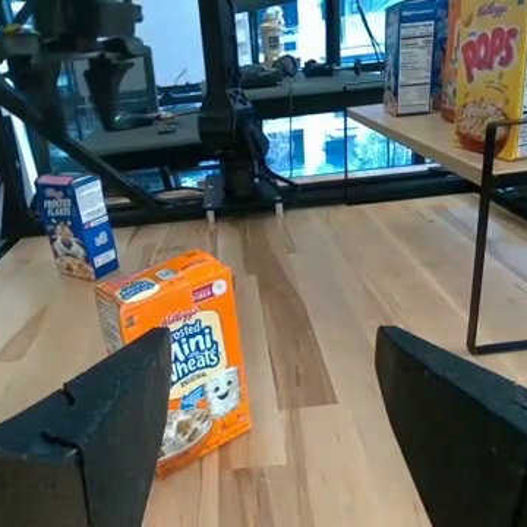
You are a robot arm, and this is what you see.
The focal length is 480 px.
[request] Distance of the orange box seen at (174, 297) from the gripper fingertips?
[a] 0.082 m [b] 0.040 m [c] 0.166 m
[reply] [c]
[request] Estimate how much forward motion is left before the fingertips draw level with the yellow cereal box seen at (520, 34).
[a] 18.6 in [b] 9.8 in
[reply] [b]
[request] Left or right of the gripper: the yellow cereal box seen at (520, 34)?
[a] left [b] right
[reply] [b]
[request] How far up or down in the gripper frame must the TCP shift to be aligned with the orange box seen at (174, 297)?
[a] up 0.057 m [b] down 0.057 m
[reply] [b]
